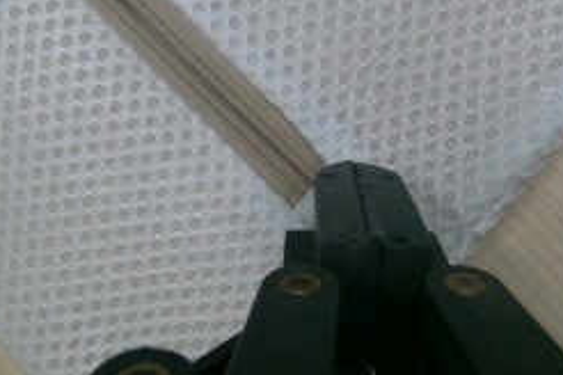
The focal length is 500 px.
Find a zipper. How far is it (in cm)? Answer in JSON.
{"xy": [170, 49], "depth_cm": 12.1}
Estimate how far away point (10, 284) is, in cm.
12.3
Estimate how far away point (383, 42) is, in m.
0.11
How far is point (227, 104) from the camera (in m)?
0.12
